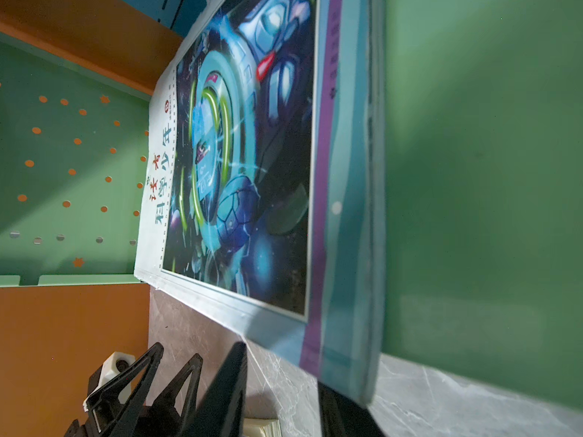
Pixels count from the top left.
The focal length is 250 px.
[INFO] pixel (234, 384) distance from viewpoint: 7.2 cm.
[INFO] depth to pixel (283, 354): 8.2 cm.
[INFO] sensor-to-pixel (151, 187) distance: 24.0 cm.
[INFO] pixel (0, 129) distance from viewpoint: 20.3 cm.
[INFO] distance from camera to pixel (307, 177): 8.4 cm.
